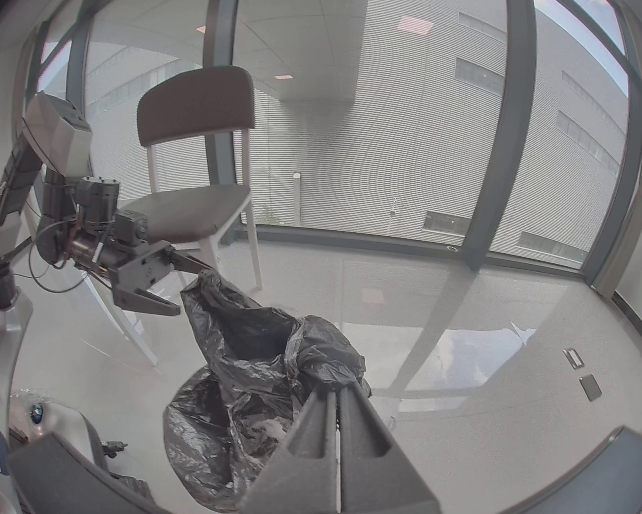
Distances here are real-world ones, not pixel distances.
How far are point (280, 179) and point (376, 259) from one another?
2.245 feet

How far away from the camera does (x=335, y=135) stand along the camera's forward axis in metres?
0.962

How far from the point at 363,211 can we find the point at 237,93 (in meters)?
0.830

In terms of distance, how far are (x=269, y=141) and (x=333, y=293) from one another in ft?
2.763

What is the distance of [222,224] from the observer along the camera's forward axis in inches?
14.21

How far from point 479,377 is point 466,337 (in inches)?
6.73

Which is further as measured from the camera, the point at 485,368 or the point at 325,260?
the point at 325,260

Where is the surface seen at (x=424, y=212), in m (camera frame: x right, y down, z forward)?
(0.588, -0.261, 1.085)

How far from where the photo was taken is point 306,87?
86.0 centimetres

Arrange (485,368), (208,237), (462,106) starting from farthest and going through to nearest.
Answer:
(462,106) > (485,368) > (208,237)

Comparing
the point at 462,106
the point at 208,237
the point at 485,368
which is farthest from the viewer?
the point at 462,106

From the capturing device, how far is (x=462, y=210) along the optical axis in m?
1.041

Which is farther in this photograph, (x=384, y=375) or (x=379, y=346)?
(x=379, y=346)

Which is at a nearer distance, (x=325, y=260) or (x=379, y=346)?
(x=379, y=346)

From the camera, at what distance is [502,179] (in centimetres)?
79.3

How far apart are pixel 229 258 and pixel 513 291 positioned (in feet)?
5.181

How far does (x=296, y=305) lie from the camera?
77.8 cm

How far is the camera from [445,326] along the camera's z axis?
68.6 cm

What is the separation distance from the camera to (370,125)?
91.9 cm

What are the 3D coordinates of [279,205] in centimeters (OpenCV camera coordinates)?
(-23.8, -29.9, 116.8)

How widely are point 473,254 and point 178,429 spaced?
1414 millimetres

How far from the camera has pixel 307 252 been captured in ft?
3.666

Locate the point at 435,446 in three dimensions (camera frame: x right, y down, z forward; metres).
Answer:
(0.280, 0.467, 0.339)
